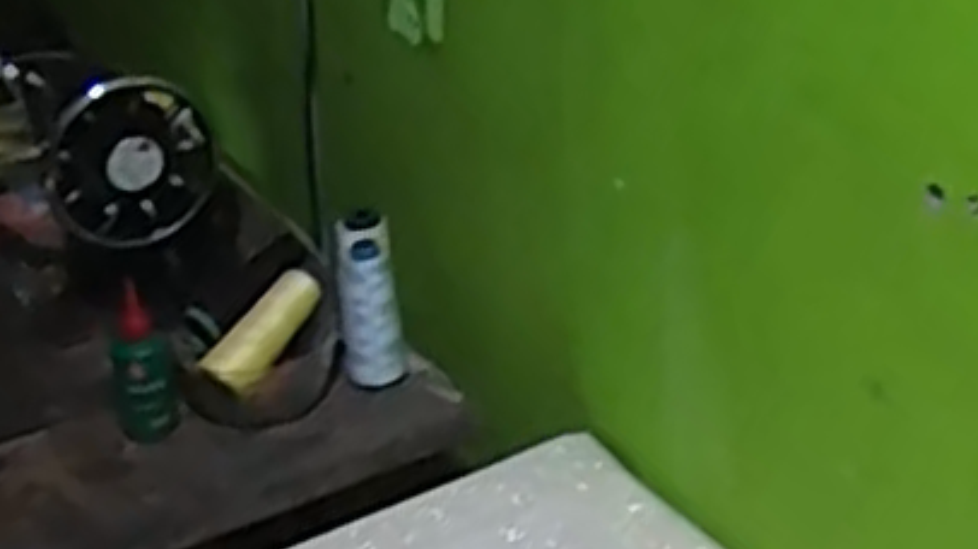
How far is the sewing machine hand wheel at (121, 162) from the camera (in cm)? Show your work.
Edges: (131, 76), (131, 250)
Actual size ≈ 13.8 cm
Apparent size = 250 − 76 = 174 px
Focal length ≈ 1390 px
Distance = focal length × actual size / apparent size = 1390 × 13.8 / 174 = 110.2 cm
